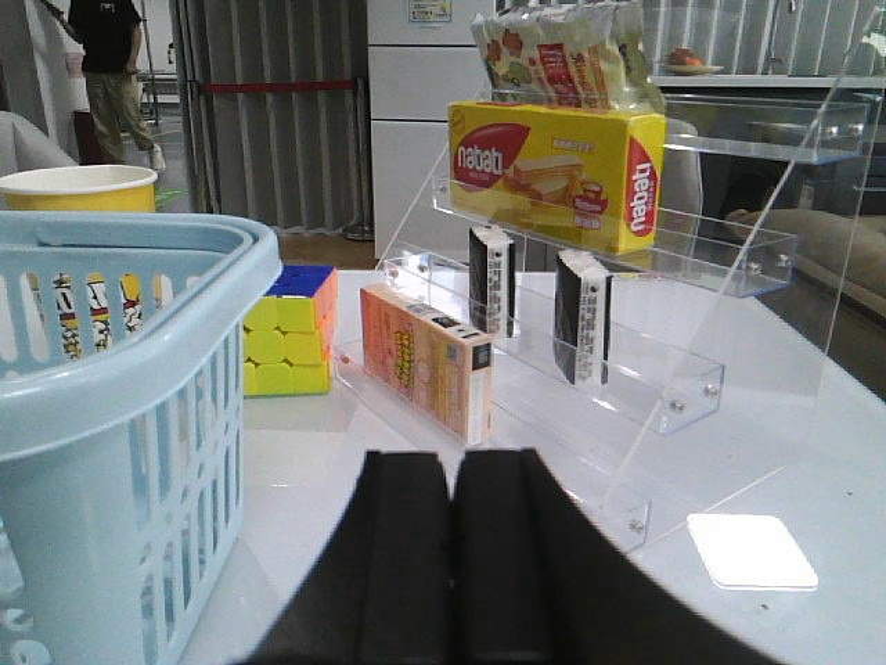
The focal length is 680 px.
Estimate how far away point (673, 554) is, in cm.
40.3
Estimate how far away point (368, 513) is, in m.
0.09
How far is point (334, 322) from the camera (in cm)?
61.9
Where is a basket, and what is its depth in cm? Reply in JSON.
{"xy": [121, 437], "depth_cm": 22.4}
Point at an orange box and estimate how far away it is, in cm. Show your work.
Pixel: (564, 173)
Endpoints: (548, 235), (558, 108)
Apparent span = sqrt((558 - 548)^2 + (235 - 108)^2) = 127 px
Real span: about 9.1 cm
Depth = focal length * real span / apparent span = 680 * 9.1 / 127 = 48.7 cm
